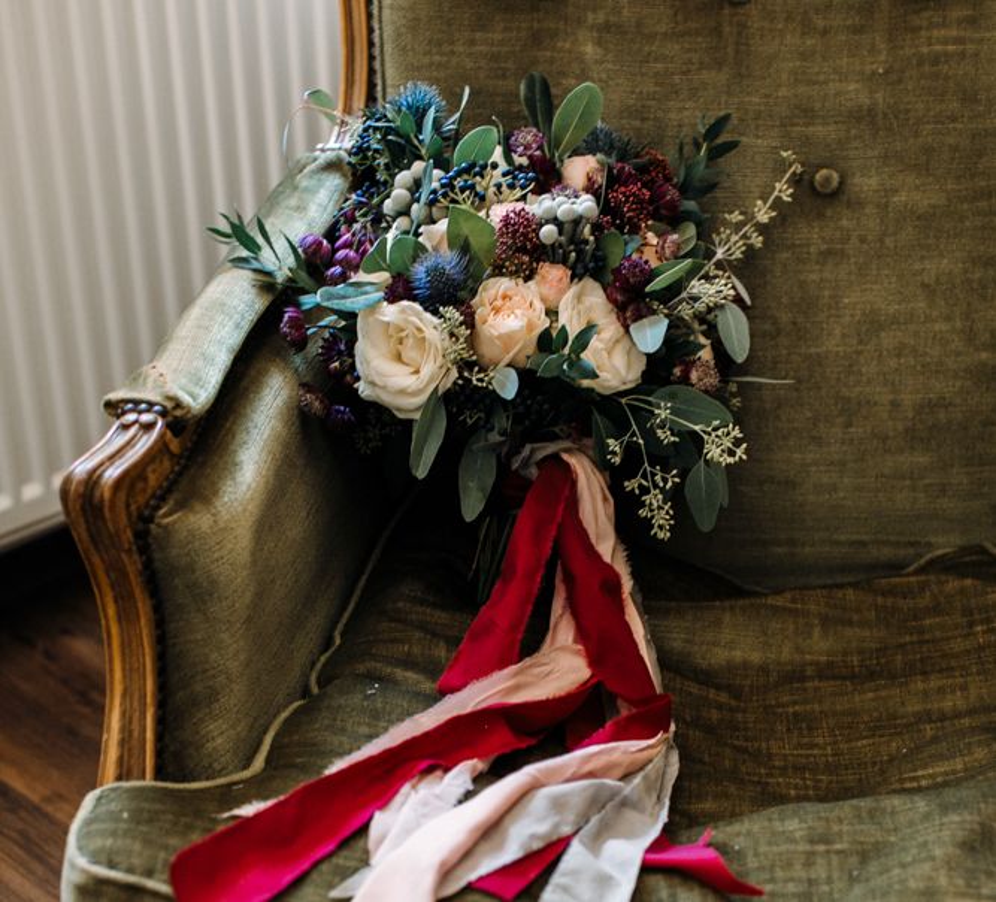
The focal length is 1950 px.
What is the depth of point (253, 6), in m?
1.775
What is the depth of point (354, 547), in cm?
148.4
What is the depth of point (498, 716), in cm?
129.9
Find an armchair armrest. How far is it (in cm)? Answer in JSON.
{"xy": [187, 468], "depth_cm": 126.0}
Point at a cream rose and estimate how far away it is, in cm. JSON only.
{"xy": [400, 357], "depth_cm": 133.3}
